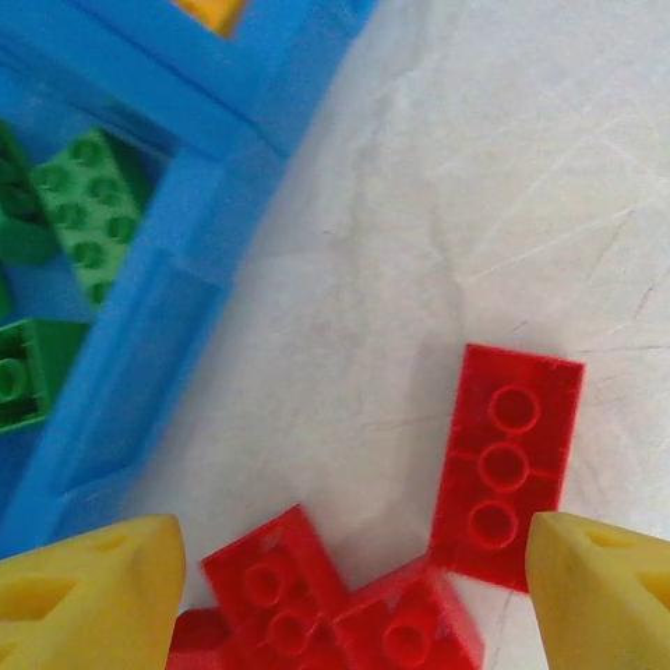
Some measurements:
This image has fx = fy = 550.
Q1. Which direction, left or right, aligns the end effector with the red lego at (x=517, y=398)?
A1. The answer is right.

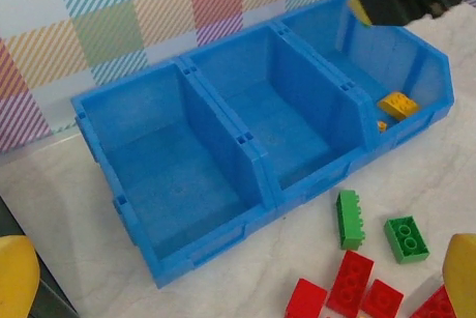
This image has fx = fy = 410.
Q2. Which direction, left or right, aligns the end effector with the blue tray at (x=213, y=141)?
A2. The answer is left.

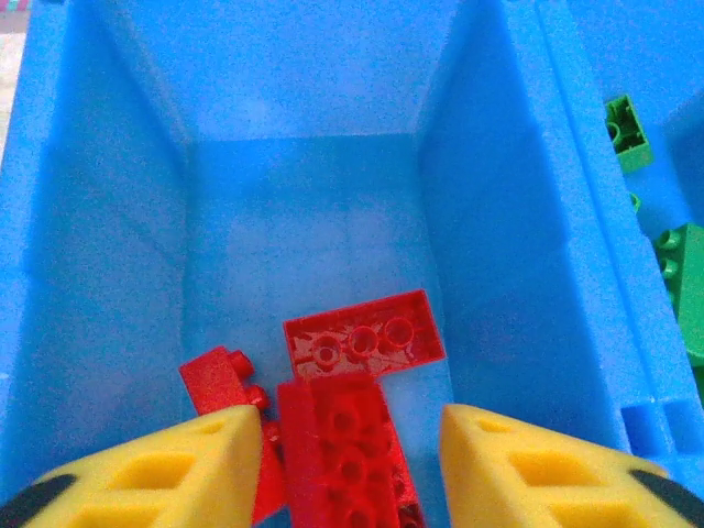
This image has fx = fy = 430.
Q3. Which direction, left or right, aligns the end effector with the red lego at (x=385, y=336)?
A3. The answer is right.

